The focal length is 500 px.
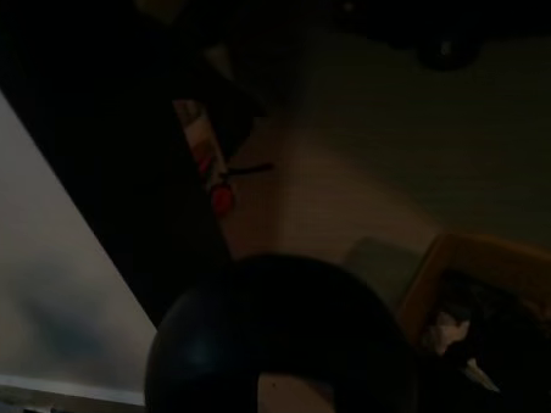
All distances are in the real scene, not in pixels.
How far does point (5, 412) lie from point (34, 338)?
306 mm

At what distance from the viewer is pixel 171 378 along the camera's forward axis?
71 millimetres

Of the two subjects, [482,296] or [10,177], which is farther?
[482,296]

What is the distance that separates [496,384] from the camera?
2.190 feet

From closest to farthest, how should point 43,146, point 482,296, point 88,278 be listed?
point 43,146
point 88,278
point 482,296

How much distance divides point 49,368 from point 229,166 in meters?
0.648

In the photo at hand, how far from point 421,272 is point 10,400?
29.32 inches

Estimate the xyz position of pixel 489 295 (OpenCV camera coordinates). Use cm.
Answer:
(32.3, 13.5, 76.4)

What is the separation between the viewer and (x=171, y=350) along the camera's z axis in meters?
0.072

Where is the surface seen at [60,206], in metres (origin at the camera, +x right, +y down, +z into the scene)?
(-0.195, 0.000, 0.438)

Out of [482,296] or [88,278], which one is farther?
[482,296]

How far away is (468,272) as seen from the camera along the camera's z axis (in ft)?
2.587

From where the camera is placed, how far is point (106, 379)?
733mm

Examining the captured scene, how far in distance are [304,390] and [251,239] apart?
0.350 metres

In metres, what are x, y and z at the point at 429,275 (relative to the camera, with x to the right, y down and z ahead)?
(0.231, 0.105, 0.758)

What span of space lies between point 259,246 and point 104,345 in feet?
1.471

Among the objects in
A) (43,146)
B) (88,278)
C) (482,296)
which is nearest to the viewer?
(43,146)

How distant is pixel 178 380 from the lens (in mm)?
71

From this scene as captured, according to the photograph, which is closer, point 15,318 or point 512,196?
point 15,318

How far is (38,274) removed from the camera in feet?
1.775

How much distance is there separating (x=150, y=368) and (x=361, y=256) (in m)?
0.914

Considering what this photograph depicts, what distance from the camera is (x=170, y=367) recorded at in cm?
7.2

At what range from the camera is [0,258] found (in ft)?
1.741
